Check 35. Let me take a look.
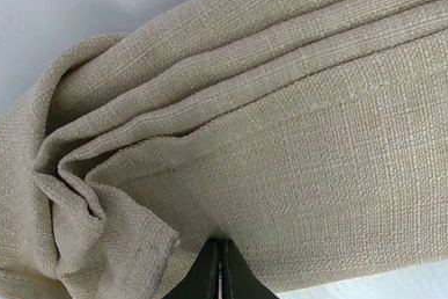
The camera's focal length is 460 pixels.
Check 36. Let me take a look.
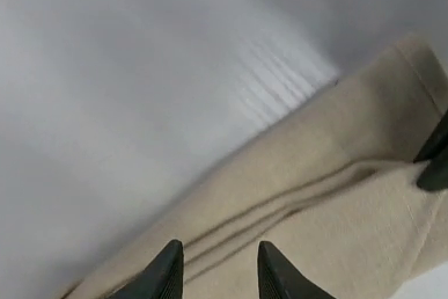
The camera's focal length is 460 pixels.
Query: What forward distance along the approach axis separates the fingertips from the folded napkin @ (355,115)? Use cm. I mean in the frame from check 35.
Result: 0.9 centimeters
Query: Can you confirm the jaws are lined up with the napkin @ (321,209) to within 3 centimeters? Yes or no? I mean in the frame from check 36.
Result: no
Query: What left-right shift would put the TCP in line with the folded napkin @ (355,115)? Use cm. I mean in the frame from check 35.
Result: right: 3.6 centimeters
